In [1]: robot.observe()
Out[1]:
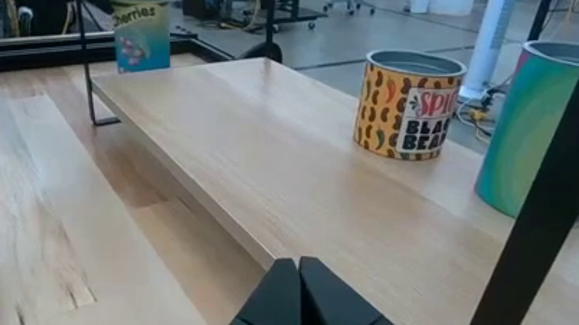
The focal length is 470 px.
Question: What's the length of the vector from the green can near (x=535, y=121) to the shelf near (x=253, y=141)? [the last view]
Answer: About 17.6 centimeters

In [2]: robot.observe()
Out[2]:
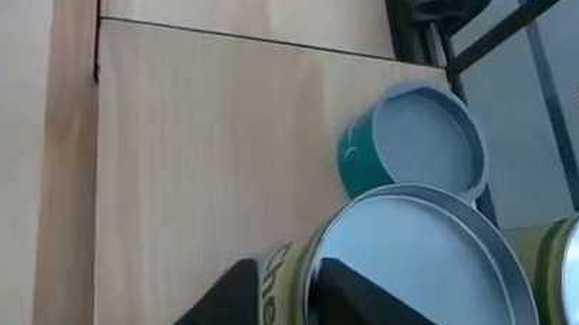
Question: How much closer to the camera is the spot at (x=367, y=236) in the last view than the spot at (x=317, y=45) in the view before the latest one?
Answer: 402.5 centimeters

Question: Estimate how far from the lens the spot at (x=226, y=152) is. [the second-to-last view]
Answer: About 32.6 centimeters

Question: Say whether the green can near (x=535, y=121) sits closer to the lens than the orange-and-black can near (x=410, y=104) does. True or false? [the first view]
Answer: True

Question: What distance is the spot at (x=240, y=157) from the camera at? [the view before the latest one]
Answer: About 31.8 centimeters

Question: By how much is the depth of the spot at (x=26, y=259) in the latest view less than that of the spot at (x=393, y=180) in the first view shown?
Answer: 10.3 centimeters

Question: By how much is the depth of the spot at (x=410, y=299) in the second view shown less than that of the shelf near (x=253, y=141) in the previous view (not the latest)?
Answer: 22.9 centimeters

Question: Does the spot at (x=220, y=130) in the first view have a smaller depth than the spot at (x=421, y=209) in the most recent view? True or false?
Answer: False

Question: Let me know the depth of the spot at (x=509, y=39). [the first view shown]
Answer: About 379.7 centimeters

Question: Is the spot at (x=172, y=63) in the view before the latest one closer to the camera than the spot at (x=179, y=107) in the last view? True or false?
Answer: False

